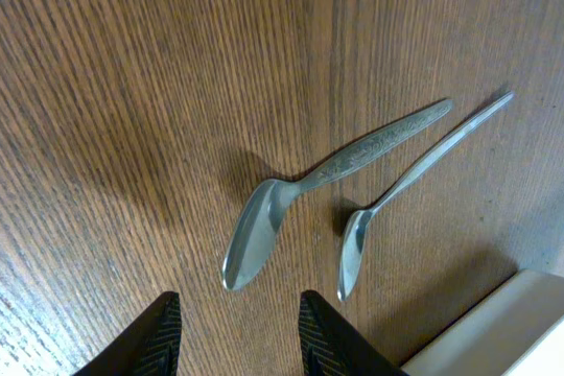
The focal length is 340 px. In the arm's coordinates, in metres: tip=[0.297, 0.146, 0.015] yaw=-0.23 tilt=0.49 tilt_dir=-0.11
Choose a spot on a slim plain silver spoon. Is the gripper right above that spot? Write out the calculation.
Slim plain silver spoon: pixel (358, 220)
Going straight down, the gripper lands at: (200, 256)
Offset right in the image: about 0.071 m
Offset up in the image: about -0.002 m
Image right, in the arm's axes = (cos(yaw), sin(yaw)) = (cos(-0.23), sin(-0.23)) = (0.974, -0.228)
Image up, in the arm's axes = (-sin(yaw), cos(yaw)) = (0.228, 0.974)
Move = offset right * image right + offset up * image up = 0.071 * (0.974, -0.228) + (-0.002) * (0.228, 0.974) = (0.069, -0.018) m
Target = tip + move = (0.297, 0.146) + (0.069, -0.018) = (0.366, 0.128) m
Length of the move = sqrt(0.069^2 + (-0.018)^2) = 0.071 m
Lined up (within 0.02 m)? 0.071 >= 0.02, so no
